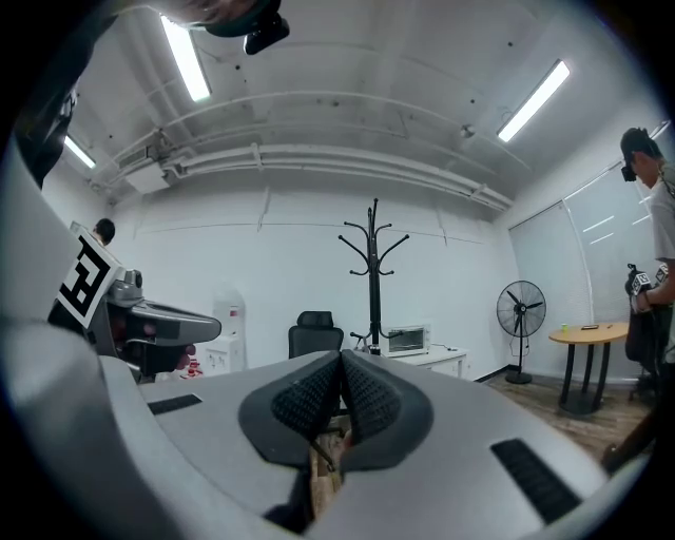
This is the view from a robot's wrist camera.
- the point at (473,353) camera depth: 170.9 centimeters
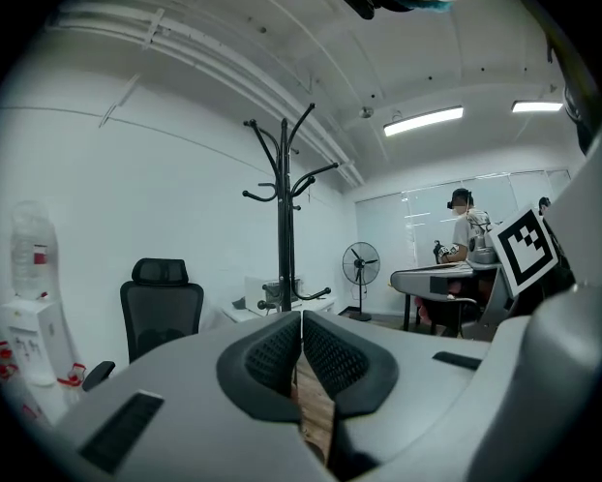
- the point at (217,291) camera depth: 111.3 centimeters
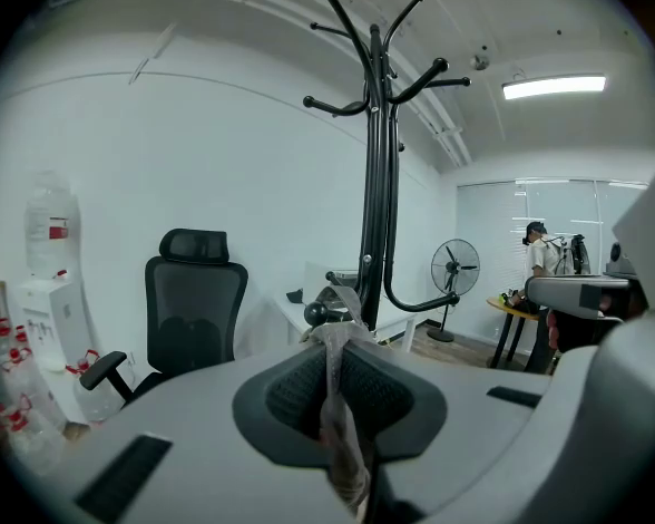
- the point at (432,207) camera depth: 231.8 centimeters
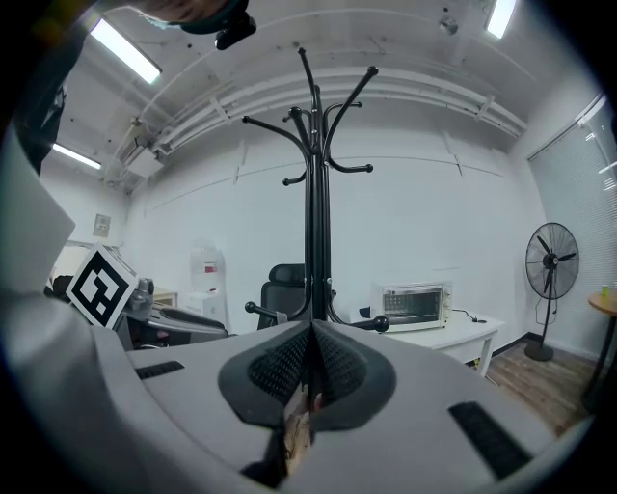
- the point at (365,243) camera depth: 118.4 centimeters
